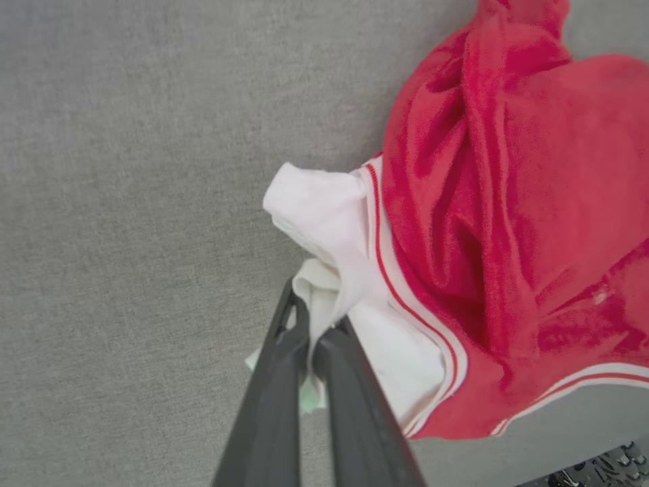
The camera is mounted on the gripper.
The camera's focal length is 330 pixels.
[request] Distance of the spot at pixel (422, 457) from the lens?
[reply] Approximately 8.7 inches
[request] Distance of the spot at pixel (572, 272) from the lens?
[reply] Approximately 6.0 inches
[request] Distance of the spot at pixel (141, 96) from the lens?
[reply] Approximately 6.2 inches
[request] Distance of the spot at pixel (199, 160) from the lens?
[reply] Approximately 6.5 inches
